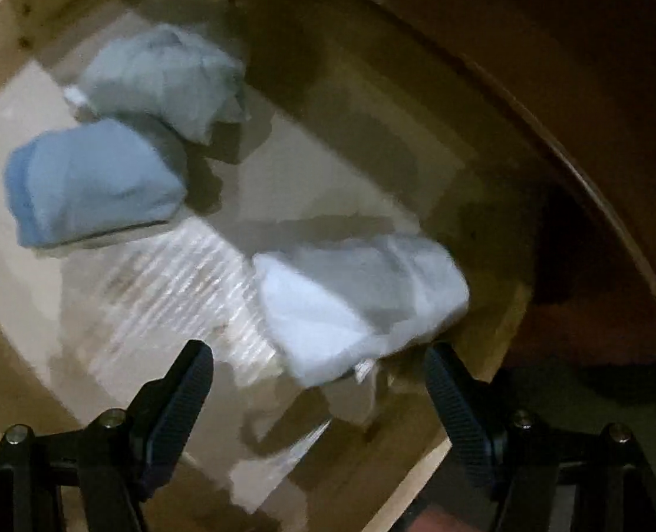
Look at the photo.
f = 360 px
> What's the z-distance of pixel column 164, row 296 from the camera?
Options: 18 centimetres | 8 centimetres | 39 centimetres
18 centimetres
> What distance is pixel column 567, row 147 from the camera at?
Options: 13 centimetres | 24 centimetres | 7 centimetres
7 centimetres
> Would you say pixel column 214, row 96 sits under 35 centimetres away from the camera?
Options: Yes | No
Yes
